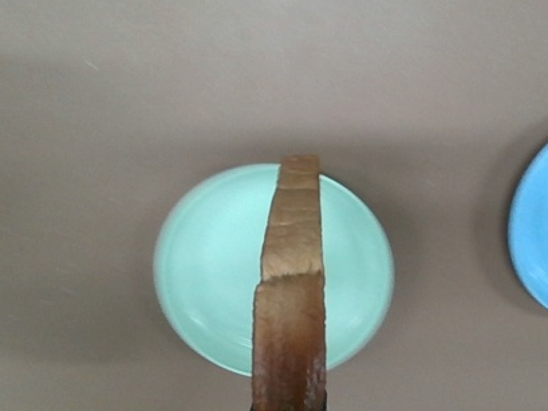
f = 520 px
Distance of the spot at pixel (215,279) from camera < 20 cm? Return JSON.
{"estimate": false}

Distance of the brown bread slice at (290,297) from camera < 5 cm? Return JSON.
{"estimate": false}

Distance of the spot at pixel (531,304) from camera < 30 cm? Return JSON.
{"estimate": false}

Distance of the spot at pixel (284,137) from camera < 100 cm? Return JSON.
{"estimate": true}

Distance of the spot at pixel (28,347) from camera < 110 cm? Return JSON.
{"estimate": true}

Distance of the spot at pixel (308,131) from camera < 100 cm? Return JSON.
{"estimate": true}

